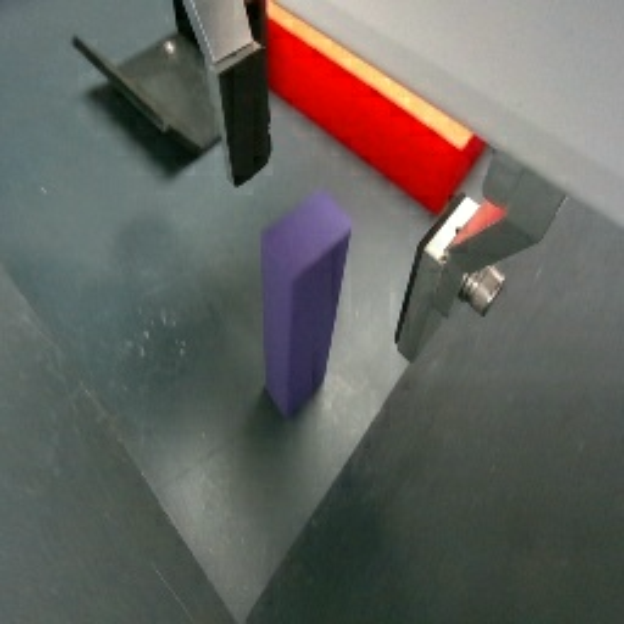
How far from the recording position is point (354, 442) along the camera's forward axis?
8.57 inches

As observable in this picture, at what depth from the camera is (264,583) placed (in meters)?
0.18

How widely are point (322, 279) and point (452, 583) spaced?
93mm

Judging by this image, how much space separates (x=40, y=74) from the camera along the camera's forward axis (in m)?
0.34

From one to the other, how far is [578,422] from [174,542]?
0.17 m

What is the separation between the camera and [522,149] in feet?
0.22

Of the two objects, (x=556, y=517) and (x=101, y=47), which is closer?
(x=556, y=517)

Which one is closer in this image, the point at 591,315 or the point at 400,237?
the point at 591,315

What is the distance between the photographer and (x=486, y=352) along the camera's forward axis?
0.20 metres

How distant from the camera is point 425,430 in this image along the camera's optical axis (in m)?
0.18

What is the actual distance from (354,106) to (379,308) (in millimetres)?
128

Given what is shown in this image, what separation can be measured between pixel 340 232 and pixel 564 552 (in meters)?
0.11

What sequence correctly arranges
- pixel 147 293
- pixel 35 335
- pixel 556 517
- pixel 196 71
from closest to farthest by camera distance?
1. pixel 556 517
2. pixel 35 335
3. pixel 147 293
4. pixel 196 71

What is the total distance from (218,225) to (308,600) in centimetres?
19.6

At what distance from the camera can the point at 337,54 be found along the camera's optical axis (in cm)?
29.3

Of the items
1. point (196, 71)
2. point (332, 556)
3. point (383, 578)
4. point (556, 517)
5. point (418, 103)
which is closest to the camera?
point (556, 517)

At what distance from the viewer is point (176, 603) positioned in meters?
0.16

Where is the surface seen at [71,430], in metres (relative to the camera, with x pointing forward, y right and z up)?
(0.186, -0.115, -0.044)

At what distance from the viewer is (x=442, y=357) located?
21.6 centimetres

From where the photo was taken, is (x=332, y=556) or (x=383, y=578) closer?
(x=383, y=578)

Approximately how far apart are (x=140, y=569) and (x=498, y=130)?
0.573ft

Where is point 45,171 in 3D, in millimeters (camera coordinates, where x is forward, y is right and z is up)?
(292, -202, 82)

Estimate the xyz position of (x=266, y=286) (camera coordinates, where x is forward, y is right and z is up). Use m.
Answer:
(0.158, -0.016, 0.008)
